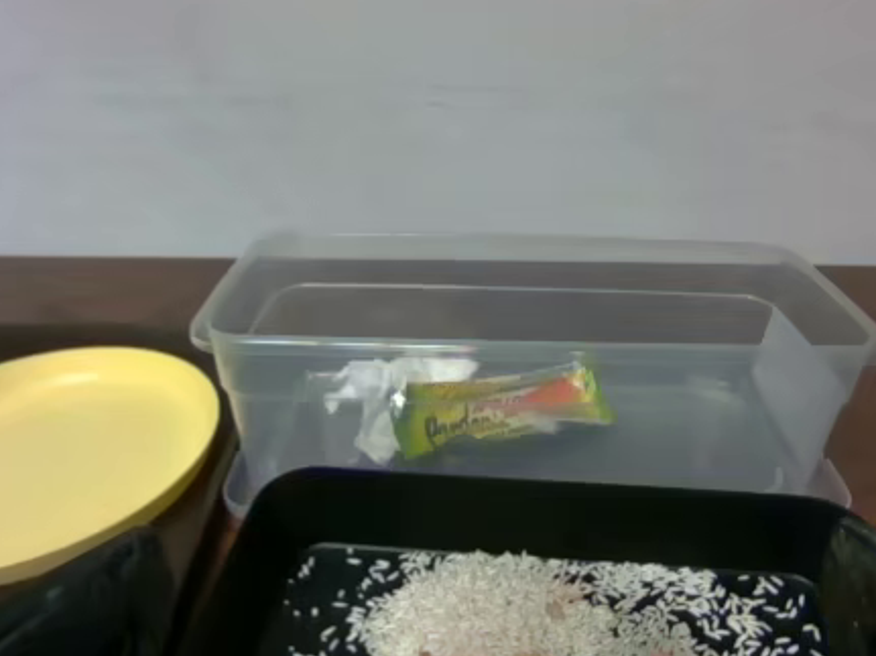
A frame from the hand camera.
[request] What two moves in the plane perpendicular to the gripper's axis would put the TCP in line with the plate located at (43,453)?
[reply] Shift 24.6 centimetres to the left and 13.7 centimetres down.
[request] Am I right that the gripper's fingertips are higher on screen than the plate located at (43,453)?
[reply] No.
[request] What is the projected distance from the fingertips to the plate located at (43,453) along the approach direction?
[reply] Looks like 23.2 centimetres.
